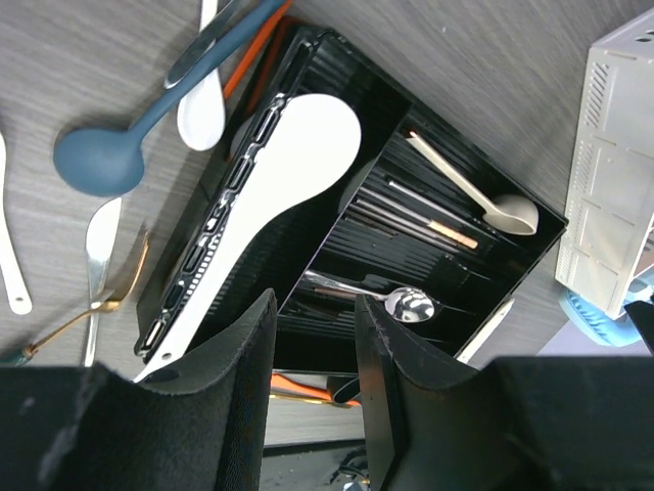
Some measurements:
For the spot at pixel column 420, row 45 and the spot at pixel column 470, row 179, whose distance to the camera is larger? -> I think the spot at pixel column 470, row 179.
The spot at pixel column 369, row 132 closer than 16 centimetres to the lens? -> no
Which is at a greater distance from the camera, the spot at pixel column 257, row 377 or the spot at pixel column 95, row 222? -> The spot at pixel column 95, row 222 is further away.
